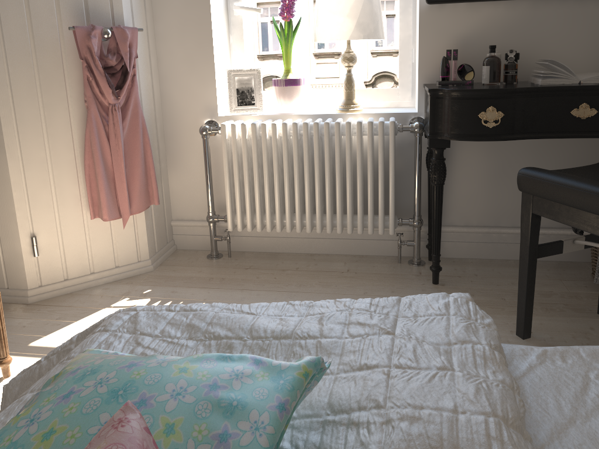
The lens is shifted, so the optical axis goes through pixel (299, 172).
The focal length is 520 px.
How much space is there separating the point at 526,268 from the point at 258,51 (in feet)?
5.45

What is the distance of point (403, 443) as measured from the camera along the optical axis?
56cm

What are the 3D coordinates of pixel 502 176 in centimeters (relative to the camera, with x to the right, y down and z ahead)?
(92, 2, 235)

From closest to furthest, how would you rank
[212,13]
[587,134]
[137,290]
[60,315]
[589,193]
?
1. [589,193]
2. [587,134]
3. [60,315]
4. [137,290]
5. [212,13]

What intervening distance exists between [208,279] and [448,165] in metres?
1.21

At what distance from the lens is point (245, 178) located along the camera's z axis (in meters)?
2.39

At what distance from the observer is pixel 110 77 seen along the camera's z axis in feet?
7.20

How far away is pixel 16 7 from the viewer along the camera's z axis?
1.97 metres

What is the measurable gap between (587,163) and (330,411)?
2.07m

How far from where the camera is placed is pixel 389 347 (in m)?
0.73

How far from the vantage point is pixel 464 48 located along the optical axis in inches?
88.8

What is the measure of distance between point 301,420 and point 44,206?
183 centimetres

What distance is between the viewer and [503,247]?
94.6 inches

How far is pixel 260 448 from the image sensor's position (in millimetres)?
468

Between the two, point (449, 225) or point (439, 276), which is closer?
point (439, 276)

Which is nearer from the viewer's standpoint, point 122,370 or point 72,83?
point 122,370

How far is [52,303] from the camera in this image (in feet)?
7.01

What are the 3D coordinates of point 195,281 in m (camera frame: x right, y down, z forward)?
(-0.47, 0.49, 2.30)

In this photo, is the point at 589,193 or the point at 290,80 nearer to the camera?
the point at 589,193

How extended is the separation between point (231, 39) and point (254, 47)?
13cm

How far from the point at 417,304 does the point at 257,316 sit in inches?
10.9

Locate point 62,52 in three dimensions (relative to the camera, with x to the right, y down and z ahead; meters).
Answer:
(-0.96, -0.49, 2.09)

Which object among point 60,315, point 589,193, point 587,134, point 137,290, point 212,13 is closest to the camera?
point 589,193
